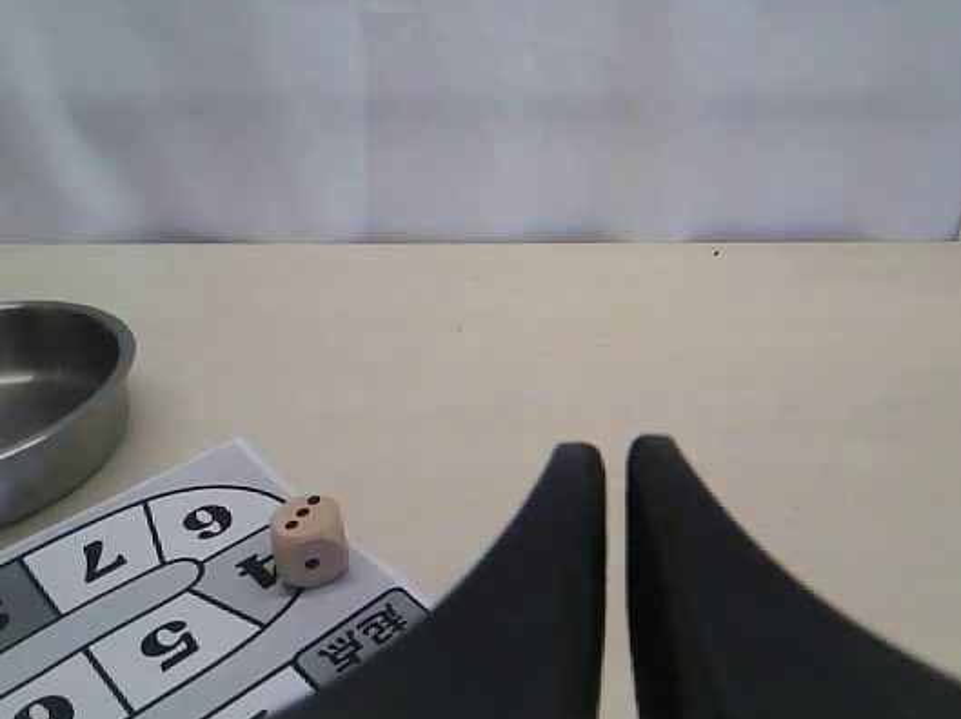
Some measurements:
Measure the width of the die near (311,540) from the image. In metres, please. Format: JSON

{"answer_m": 0.03}

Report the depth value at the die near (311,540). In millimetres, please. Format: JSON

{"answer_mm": 383}

